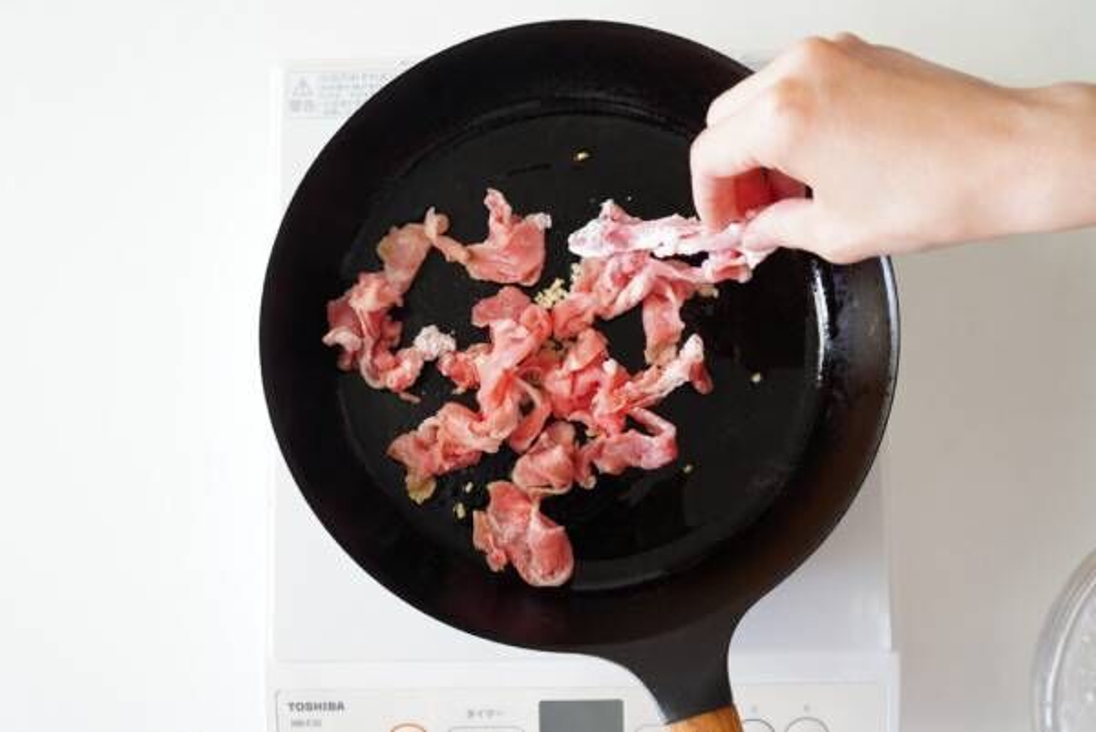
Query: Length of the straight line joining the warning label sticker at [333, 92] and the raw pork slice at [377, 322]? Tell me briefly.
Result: 0.105 m
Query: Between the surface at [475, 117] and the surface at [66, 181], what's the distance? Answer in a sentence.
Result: The distance is about 0.202 m.
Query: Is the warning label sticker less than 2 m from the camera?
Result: yes
